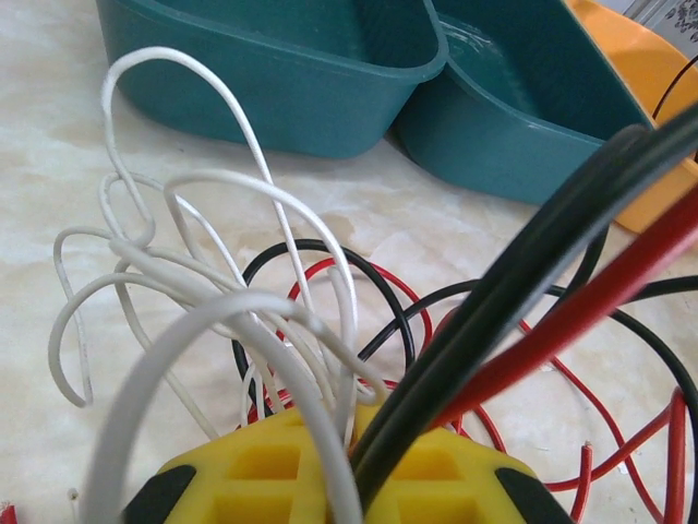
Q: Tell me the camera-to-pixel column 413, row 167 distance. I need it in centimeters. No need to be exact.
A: around 26 centimeters
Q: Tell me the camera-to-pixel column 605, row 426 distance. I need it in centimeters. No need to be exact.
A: around 21 centimeters
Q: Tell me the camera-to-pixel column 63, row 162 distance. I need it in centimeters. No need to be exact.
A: around 18 centimeters
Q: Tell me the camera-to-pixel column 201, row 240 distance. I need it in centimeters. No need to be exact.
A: around 18 centimeters
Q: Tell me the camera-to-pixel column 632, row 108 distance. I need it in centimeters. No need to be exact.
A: around 28 centimeters
